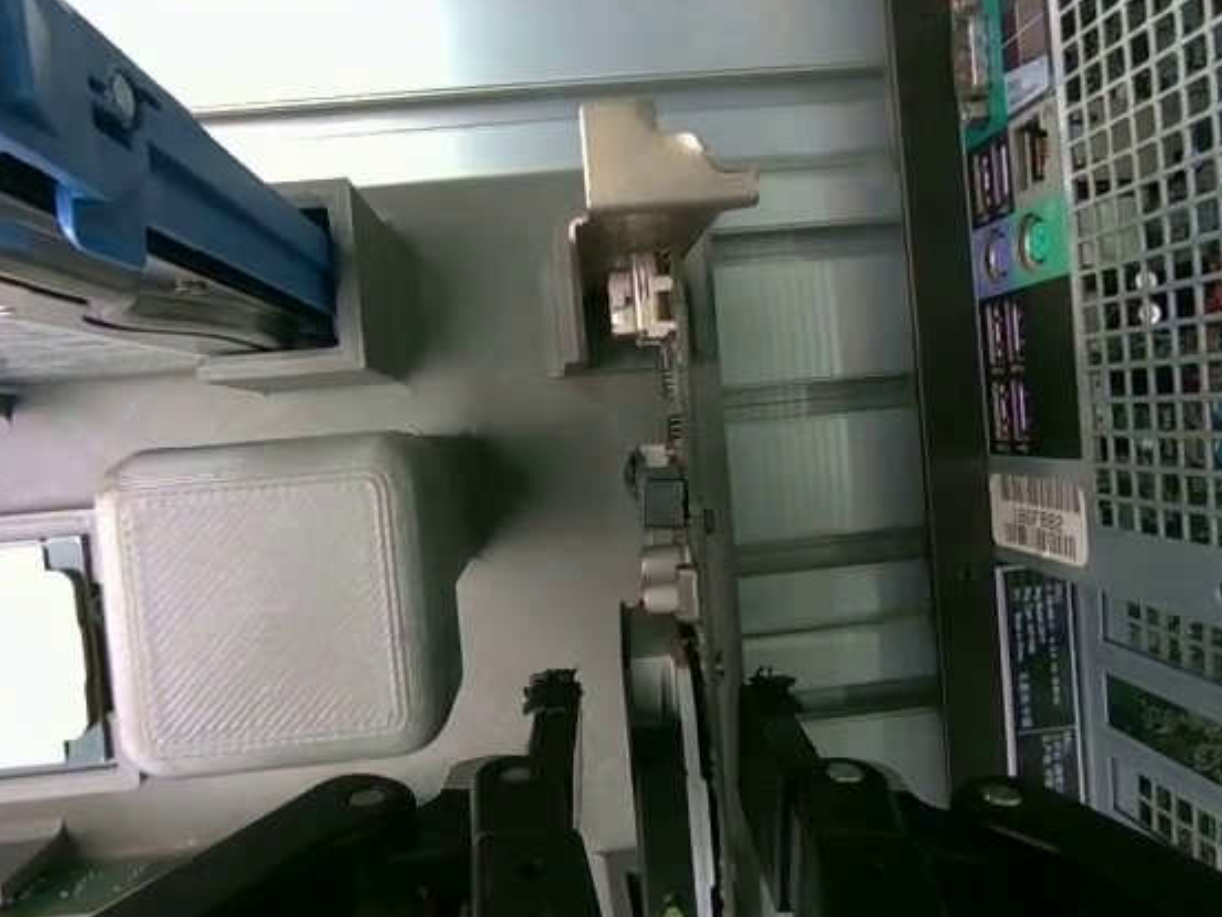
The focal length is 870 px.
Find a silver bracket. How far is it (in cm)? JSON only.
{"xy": [654, 184], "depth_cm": 9.6}
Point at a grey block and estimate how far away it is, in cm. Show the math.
Location: (275, 594)
Edge pixels: (272, 441), (299, 765)
Size in pixels = √((299 − 272)² + (765 − 441)²) = 325 px
True size ≈ 2.8 cm
Distance = focal length × true size ÷ size in pixels = 870 × 2.8 ÷ 325 = 7.5 cm
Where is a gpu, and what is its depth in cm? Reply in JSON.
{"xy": [680, 572], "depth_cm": 14.1}
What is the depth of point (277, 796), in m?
0.211
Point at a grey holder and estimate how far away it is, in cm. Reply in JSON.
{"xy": [572, 320], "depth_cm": 17.4}
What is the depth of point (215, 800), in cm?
21.1
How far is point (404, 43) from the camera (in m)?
0.216
